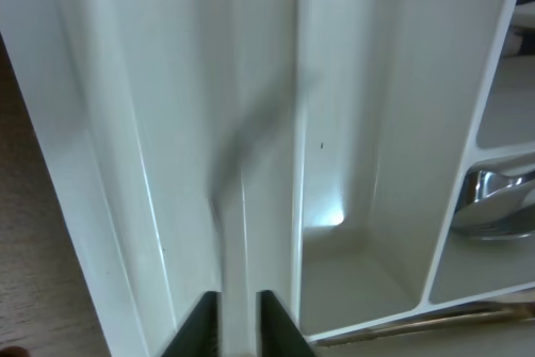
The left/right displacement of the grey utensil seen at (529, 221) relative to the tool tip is 21cm right.
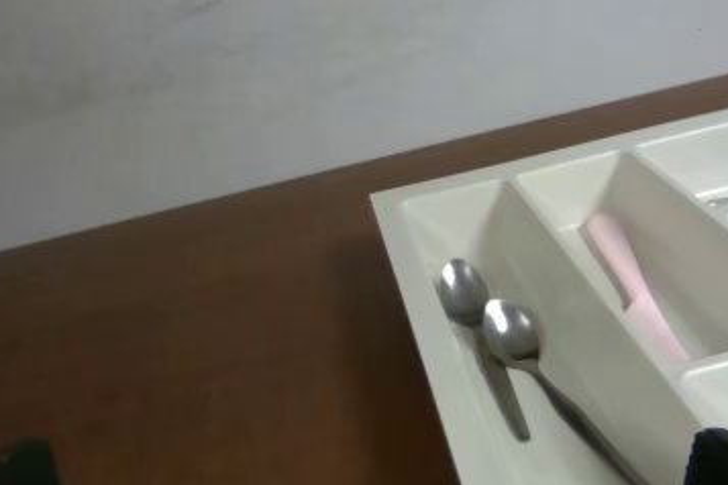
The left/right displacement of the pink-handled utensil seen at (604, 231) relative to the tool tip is 15cm right.
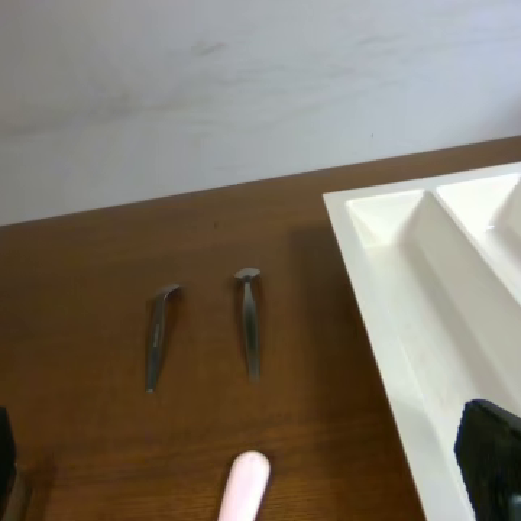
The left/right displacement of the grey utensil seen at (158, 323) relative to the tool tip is 7cm left.
